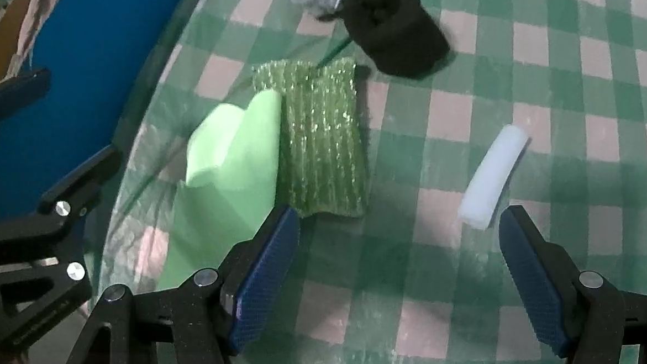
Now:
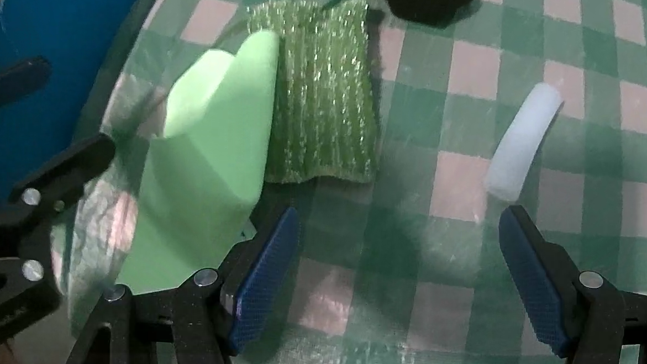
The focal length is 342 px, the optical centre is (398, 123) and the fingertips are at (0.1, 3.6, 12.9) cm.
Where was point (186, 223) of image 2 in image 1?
[210, 252]
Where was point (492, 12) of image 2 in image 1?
[465, 62]
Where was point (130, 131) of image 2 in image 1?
[153, 174]
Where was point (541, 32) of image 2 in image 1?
[510, 77]
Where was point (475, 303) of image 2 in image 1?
[454, 316]
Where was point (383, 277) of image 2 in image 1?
[374, 295]
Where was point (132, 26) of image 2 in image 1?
[148, 80]
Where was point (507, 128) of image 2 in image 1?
[478, 166]
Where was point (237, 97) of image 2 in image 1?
[248, 148]
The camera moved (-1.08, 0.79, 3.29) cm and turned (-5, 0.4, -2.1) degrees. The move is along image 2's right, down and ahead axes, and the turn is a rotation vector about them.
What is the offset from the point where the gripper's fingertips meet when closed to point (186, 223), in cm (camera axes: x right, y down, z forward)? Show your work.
In image 1: (210, 252)
Lens distortion: large, but it has little effect on this depth
Corrected for the turn = (210, 252) rotated by (5, -0.4, 2.1) degrees = (208, 213)
Disparity in x = 208 - 186 = 22 px
Pixels from centre = 208 - 398 = -190 px
Depth = (focal length × move right - pixels from centre × move ahead) / disparity = (342 × (-1.08) - (-190) × 3.29) / 22 = (-369.36 - (-625.1)) / 22 = 255.74 / 22 = 11.6 cm
Right of the camera ≈ -8.7 cm
Down from the camera ≈ 4.1 cm
From the fingertips = (right, down, depth) - fingertips = (-8.7, 4.1, 11.6) - (0.1, 3.6, 12.9) = (-8.8, 0.5, -1.3) cm
Between the fingers? no
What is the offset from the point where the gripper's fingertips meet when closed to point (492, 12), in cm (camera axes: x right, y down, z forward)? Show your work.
In image 1: (465, 62)
Lens distortion: too large to triangulate
Depth by eye ≈ 20.5 cm
Right of the camera ≈ 6.0 cm
Down from the camera ≈ -7.1 cm
From the fingertips = (right, down, depth) - fingertips = (6.0, -7.1, 20.5) - (0.1, 3.6, 12.9) = (5.9, -10.7, 7.6) cm
Between the fingers? no
